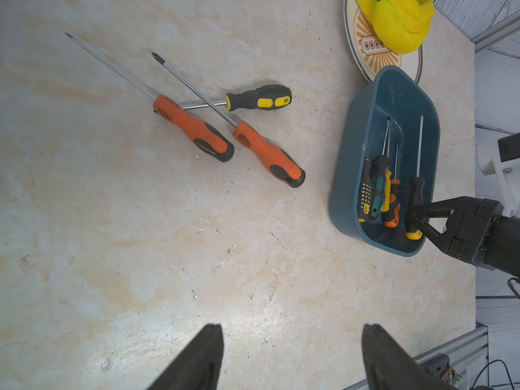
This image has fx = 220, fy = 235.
The black-handled screwdriver at 415,192 is positioned to the gripper's right.
The black-and-yellow screwdriver at 259,98 is positioned to the gripper's left.
The orange-handled screwdriver at 192,130 is positioned to the gripper's left.
Along the tool axis, the orange-handled screwdriver at 192,130 sits beyond the tool tip by 0.165 m.
